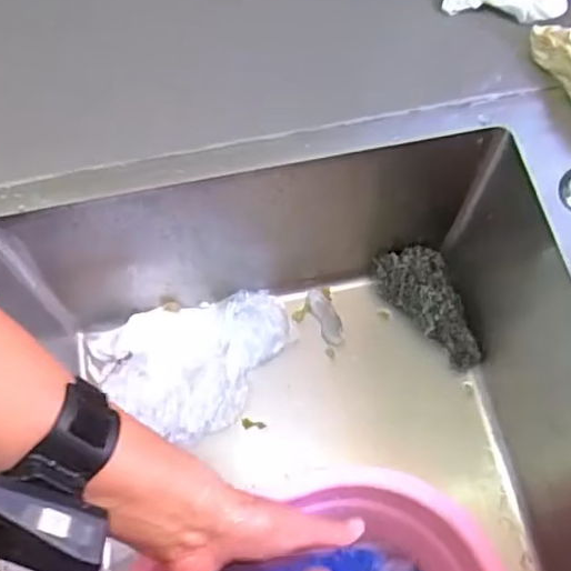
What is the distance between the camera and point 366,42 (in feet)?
3.329

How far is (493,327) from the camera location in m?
0.706

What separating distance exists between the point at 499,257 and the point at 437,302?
4.15 inches

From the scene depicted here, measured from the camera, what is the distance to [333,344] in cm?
61.5

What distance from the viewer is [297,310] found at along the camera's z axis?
0.627 m

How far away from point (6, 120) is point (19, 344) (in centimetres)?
109.3

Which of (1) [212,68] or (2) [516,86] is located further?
(1) [212,68]

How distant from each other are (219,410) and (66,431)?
25.2 centimetres

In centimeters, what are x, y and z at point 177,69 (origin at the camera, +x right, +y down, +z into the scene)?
(-18.6, -37.0, 120.9)

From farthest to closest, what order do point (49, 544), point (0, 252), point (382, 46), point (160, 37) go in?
point (160, 37), point (382, 46), point (0, 252), point (49, 544)

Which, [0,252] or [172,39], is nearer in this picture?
[0,252]

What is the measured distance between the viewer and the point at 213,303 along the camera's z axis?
619 mm

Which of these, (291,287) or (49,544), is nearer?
(49,544)

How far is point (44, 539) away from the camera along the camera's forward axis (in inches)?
12.45

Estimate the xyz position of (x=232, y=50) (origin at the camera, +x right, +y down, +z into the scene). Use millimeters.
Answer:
(-88, -393, 1183)

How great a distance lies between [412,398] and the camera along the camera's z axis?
61.5cm

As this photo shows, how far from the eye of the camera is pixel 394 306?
62.0 centimetres

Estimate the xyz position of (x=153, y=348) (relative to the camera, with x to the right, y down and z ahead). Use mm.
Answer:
(-113, 54, 599)

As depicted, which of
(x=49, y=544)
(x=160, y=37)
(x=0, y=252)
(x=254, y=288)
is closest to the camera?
(x=49, y=544)

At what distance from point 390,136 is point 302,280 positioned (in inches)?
7.61

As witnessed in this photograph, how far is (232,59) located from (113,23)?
0.652 ft

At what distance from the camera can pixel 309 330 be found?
62.4cm

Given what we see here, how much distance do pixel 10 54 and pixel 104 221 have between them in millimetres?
866
